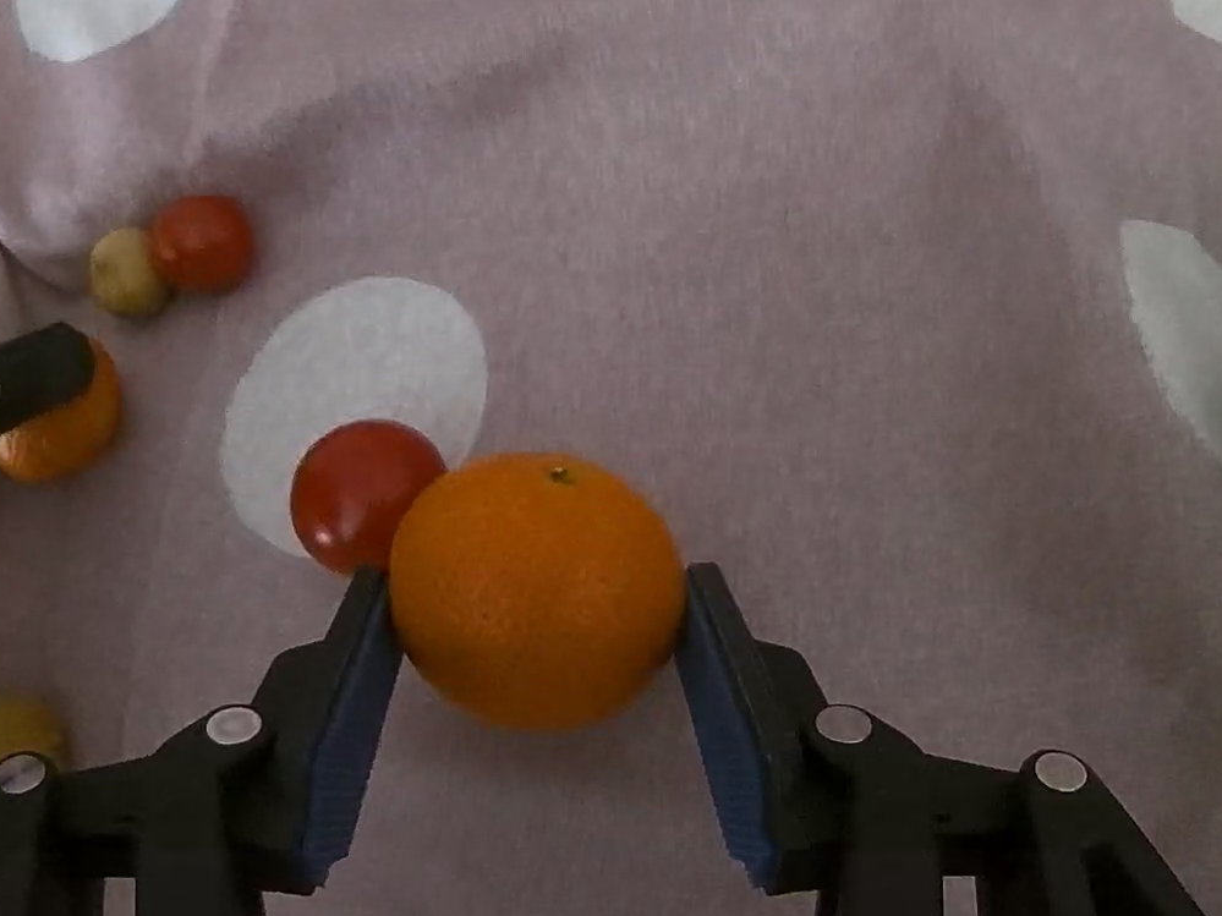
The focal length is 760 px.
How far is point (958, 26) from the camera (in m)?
0.14
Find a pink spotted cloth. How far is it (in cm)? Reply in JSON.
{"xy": [871, 55], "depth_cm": 14.5}
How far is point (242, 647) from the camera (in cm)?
14.4
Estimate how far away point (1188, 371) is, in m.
0.09
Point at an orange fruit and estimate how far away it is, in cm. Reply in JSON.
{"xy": [538, 579], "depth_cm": 9.6}
